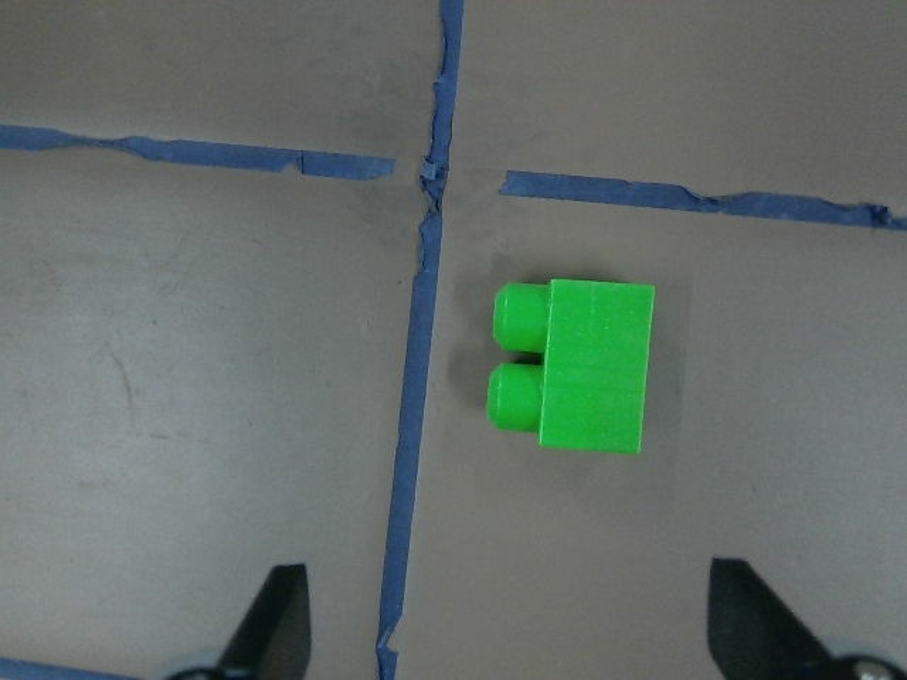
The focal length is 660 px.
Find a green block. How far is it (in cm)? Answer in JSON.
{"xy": [581, 400], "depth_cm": 24.1}
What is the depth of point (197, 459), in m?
0.289
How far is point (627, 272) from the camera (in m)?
0.269
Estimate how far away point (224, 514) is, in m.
0.290
